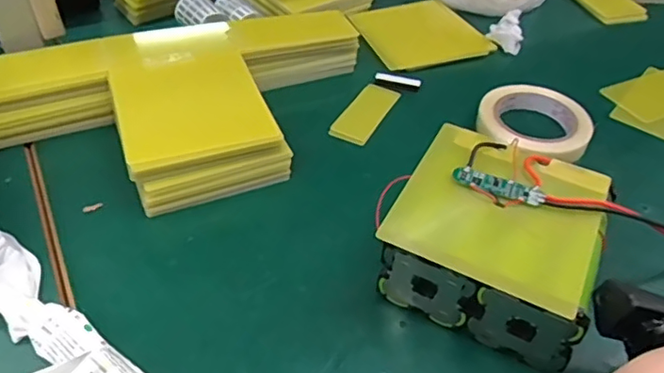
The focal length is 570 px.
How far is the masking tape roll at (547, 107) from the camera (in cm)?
59.7
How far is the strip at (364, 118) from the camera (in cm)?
62.2
